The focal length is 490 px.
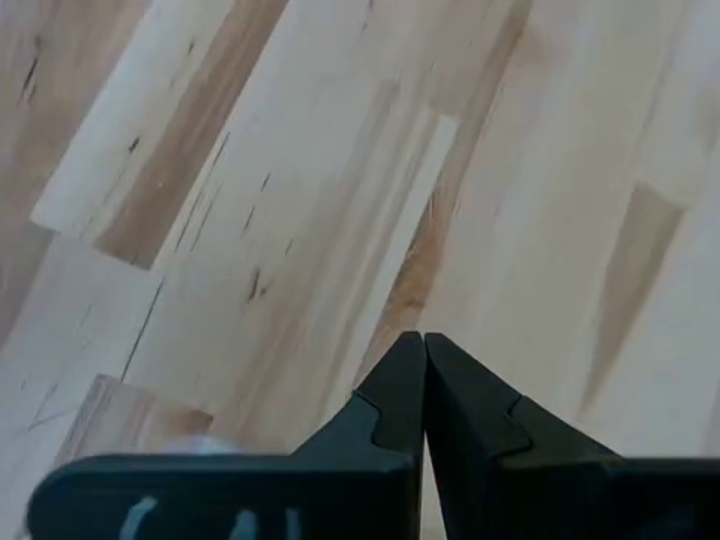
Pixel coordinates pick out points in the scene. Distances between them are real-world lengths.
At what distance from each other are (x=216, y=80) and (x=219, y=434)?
0.449 ft

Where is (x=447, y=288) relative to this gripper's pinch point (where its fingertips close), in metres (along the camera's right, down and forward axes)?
(0.022, -0.012, 0.099)

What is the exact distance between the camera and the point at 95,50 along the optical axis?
0.610 feet

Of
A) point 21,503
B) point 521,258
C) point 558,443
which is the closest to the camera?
point 558,443

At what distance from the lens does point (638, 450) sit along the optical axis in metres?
0.221

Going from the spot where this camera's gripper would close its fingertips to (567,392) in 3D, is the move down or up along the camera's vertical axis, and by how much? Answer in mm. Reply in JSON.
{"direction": "down", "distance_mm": 36}

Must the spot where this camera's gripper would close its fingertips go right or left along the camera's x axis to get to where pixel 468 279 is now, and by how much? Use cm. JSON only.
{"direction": "right", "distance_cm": 3.2}

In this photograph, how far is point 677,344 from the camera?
0.230m

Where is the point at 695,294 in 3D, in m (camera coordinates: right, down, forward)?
(0.169, 0.012, 0.234)

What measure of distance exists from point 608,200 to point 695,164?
0.192ft

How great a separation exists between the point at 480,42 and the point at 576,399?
0.556 ft

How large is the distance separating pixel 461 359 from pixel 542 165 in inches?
6.35

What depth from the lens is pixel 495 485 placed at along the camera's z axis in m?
0.059

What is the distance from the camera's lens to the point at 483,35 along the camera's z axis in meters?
0.221

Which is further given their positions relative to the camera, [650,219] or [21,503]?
[650,219]

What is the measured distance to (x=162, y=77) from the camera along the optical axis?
0.624 ft

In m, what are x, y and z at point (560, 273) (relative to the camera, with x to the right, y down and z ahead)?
(0.093, 0.002, 0.219)

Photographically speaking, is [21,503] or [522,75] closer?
[21,503]

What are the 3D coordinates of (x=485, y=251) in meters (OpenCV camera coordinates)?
(0.056, -0.008, 0.212)

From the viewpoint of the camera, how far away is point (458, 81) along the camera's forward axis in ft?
0.709

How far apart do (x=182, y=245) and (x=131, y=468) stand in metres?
0.162

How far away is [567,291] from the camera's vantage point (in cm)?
22.0

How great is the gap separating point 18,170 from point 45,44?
0.157 feet

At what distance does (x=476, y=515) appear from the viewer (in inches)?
2.62

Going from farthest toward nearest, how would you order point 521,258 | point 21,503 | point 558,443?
point 521,258 > point 21,503 > point 558,443

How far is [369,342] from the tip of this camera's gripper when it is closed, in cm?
9.1

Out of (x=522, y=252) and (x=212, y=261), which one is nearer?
(x=212, y=261)
